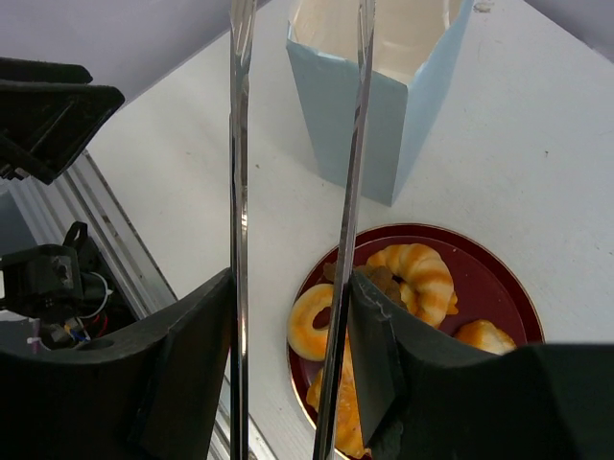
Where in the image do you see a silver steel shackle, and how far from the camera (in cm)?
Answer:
No silver steel shackle in view.
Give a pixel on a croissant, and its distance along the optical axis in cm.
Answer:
(413, 273), 44.2 cm
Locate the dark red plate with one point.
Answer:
(499, 288)
